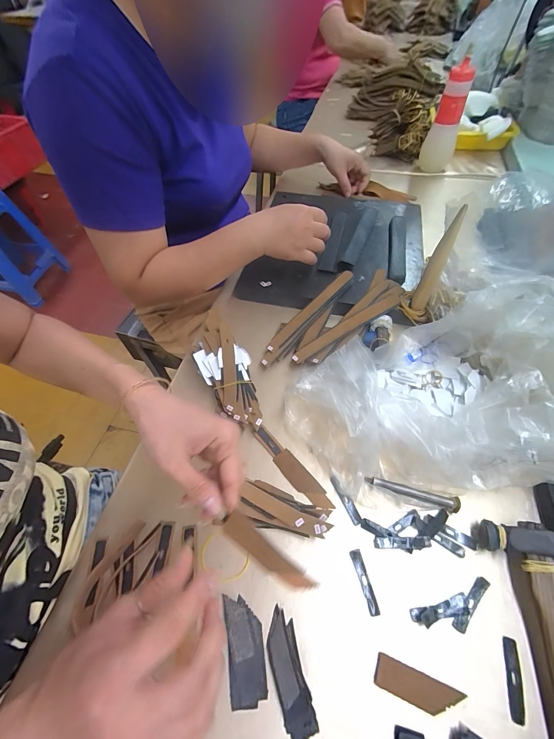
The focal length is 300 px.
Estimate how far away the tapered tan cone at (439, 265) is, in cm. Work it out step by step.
Edge pixels: (466, 205), (413, 311)
Physical span: about 15.5 cm
Span in the image = sqrt((466 - 413)^2 + (311 - 205)^2) = 119 px
Depth = focal length * physical span / span in the image = 300 * 15.5 / 119 = 39.1 cm
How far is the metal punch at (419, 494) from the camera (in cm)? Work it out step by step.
Edge pixels: (365, 481), (461, 504)
Physical span: about 10.6 cm
Span in the image = sqrt((461 - 365)^2 + (504 - 481)^2) = 99 px
Depth = focal length * physical span / span in the image = 300 * 10.6 / 99 = 32.1 cm
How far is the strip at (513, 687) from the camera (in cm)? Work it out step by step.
Edge pixels: (510, 638), (518, 725)
Physical span: about 7.3 cm
Span in the image = sqrt((518 - 510)^2 + (725 - 638)^2) = 87 px
Depth = focal length * physical span / span in the image = 300 * 7.3 / 87 = 25.2 cm
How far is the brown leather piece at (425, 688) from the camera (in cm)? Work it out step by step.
Edge pixels: (377, 655), (465, 699)
Physical span: about 8.0 cm
Span in the image = sqrt((465 - 377)^2 + (699 - 655)^2) = 98 px
Depth = focal length * physical span / span in the image = 300 * 8.0 / 98 = 24.5 cm
